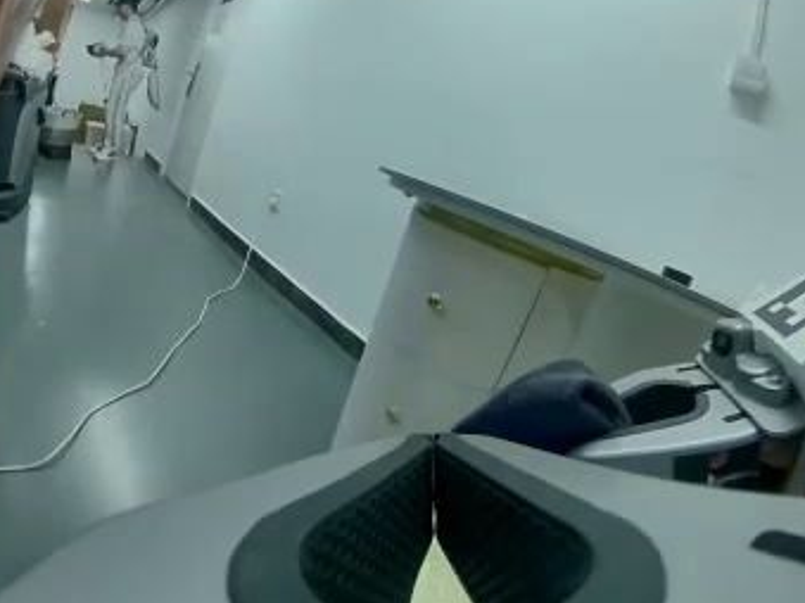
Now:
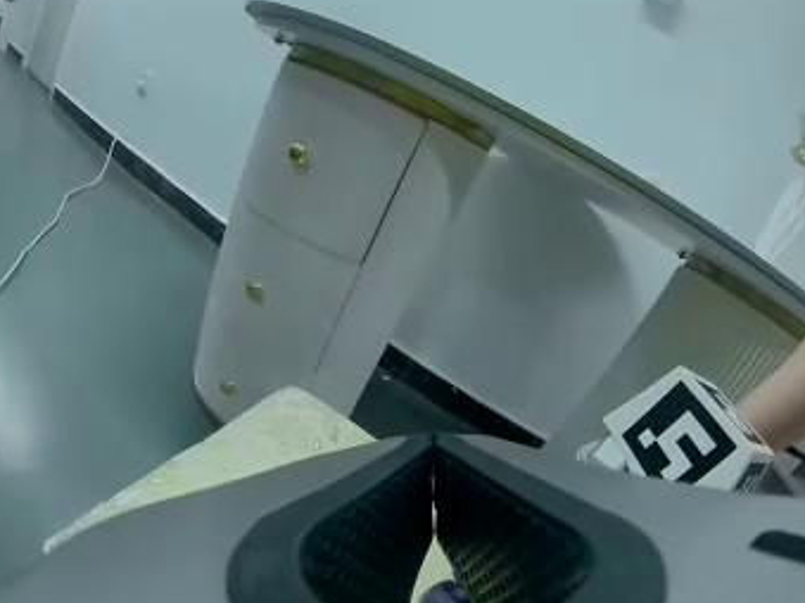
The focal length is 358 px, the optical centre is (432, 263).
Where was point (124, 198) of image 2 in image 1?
[261, 303]
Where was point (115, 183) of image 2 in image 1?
[251, 289]
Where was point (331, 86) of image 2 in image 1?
[460, 242]
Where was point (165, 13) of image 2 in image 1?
[290, 140]
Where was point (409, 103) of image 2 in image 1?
[530, 253]
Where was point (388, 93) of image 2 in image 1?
[511, 247]
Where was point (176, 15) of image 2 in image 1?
[301, 143]
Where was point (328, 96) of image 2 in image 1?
[459, 250]
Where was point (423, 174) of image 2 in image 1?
[546, 312]
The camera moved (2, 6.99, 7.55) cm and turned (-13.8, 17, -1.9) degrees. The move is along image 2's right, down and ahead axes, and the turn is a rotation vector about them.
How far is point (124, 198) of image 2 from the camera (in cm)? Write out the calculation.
Match in image 1: (261, 303)
Lens distortion: too large to triangulate
Depth ≈ 115.8 cm
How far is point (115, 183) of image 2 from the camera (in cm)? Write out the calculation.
Match in image 1: (251, 289)
Lens distortion: too large to triangulate
Depth ≈ 120.5 cm
